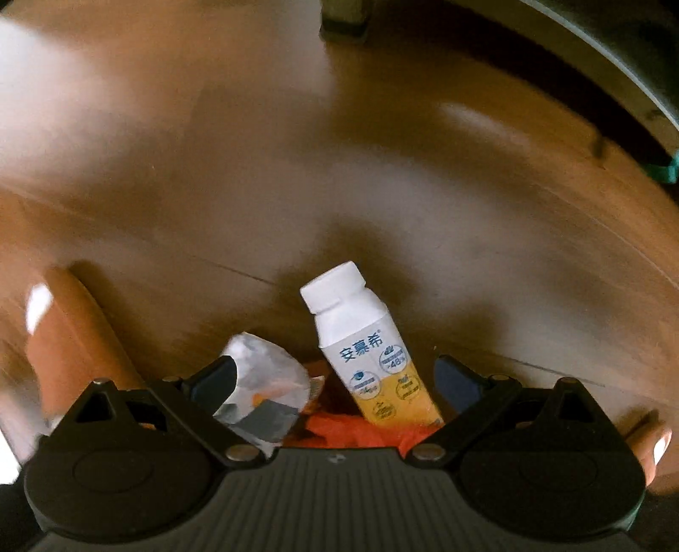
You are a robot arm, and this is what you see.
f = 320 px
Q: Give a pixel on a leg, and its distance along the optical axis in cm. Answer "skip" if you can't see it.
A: (343, 16), 16.2cm
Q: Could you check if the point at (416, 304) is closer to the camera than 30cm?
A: yes
